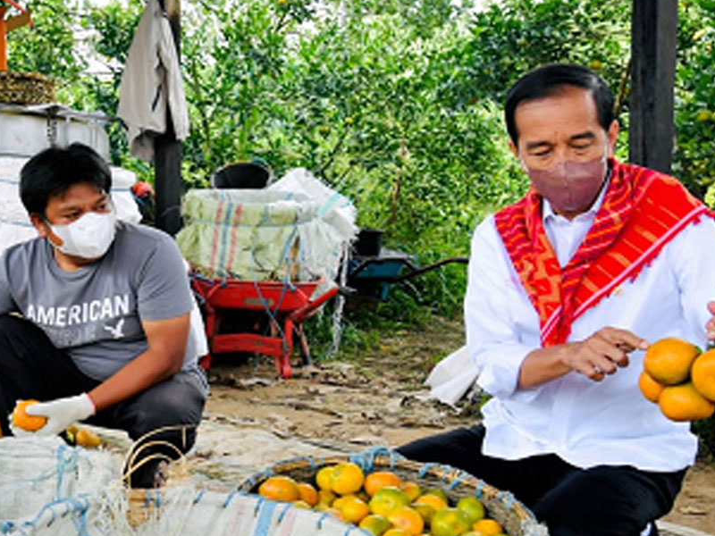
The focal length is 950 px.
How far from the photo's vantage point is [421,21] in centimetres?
1638

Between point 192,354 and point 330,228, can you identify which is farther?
point 330,228

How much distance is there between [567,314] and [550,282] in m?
0.09

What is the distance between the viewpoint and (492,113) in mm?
11362

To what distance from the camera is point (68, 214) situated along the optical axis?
301 cm

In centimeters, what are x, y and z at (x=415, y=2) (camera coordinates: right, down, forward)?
(99, -456, 1632)

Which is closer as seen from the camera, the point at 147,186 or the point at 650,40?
the point at 650,40

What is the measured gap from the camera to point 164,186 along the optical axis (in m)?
7.37

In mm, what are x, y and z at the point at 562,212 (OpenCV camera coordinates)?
(557, -152, 2583)

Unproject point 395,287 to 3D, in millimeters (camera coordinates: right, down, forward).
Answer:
(392, 199, 9805)

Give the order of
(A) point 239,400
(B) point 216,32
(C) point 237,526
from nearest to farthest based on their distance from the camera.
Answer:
1. (C) point 237,526
2. (A) point 239,400
3. (B) point 216,32

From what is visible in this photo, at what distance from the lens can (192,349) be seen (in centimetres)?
343

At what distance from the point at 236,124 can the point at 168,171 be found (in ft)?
7.76

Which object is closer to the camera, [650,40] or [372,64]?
[650,40]

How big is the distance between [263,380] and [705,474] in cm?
312

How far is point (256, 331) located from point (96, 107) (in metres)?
4.24

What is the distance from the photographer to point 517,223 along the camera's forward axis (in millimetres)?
2682

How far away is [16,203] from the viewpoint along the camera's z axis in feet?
18.2

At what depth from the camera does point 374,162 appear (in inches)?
398

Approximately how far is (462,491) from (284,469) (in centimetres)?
48

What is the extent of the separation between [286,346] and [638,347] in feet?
15.2

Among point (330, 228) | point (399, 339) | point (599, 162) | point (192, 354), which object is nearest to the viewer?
point (599, 162)

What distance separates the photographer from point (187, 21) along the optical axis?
473 inches
